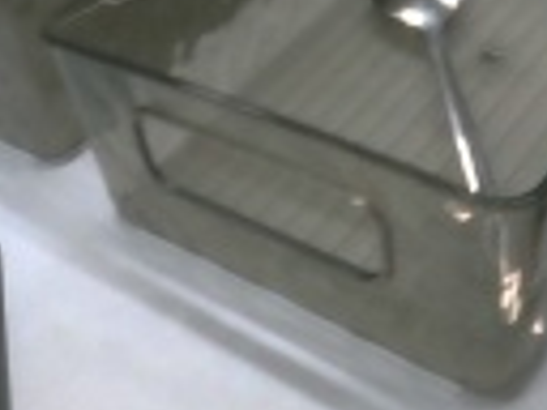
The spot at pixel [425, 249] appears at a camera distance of 21.8 centimetres.
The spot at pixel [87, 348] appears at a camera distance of 28.0 centimetres.
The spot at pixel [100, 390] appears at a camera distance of 26.8 centimetres.
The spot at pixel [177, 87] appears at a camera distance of 23.9 centimetres.
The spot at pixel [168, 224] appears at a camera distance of 29.6 centimetres.
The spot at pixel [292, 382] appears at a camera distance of 26.0 centimetres.
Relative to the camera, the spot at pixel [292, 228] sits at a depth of 26.0 centimetres.
